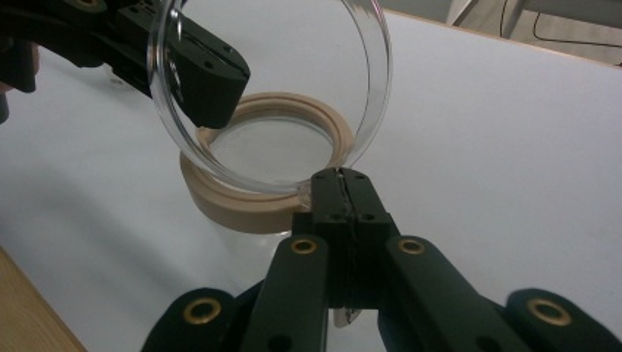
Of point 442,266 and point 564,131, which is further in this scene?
point 564,131

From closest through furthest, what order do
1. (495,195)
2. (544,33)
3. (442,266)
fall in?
(442,266) → (495,195) → (544,33)

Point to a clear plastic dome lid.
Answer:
(270,96)

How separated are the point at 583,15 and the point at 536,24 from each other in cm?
62.2

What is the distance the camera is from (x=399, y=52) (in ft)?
1.270

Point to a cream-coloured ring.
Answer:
(267,166)

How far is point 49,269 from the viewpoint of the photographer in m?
0.207

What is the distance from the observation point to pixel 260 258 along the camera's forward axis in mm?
211

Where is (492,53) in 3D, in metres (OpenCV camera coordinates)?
(0.219, -0.147, 0.382)

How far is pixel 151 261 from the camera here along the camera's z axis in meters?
0.210

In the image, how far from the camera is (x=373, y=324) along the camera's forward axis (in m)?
0.184

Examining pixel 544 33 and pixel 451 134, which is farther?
pixel 544 33

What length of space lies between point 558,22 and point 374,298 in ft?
7.945

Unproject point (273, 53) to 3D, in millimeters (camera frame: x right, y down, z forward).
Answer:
(-45, -148, 387)

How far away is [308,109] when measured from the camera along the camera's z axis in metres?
0.167

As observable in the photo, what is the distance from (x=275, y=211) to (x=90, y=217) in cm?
18.6

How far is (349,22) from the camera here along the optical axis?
0.442 meters

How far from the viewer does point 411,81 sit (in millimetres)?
344

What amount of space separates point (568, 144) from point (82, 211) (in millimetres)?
403
